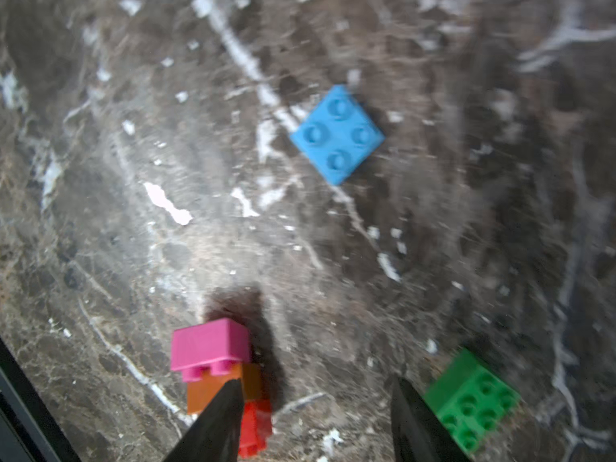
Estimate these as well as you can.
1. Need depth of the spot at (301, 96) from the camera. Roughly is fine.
15 cm
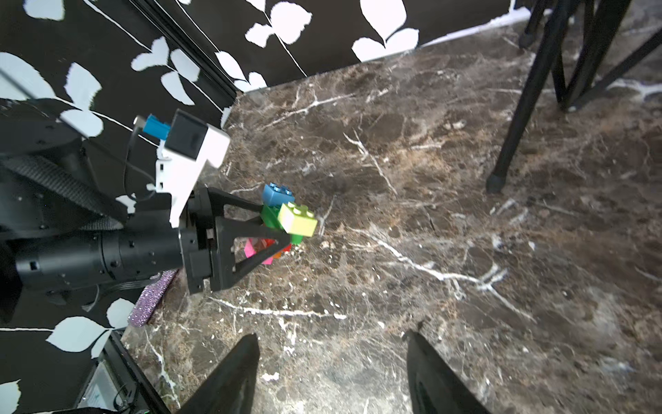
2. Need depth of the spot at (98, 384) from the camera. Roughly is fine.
52 cm
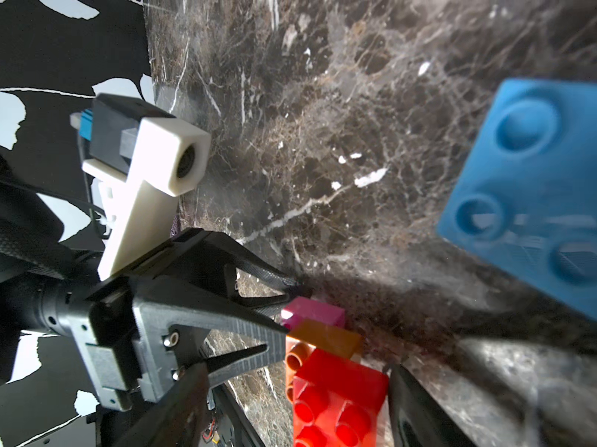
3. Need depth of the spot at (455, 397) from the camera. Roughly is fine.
10 cm
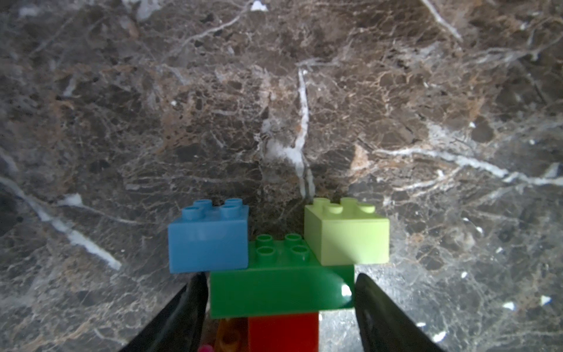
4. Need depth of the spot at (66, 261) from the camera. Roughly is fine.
11 cm
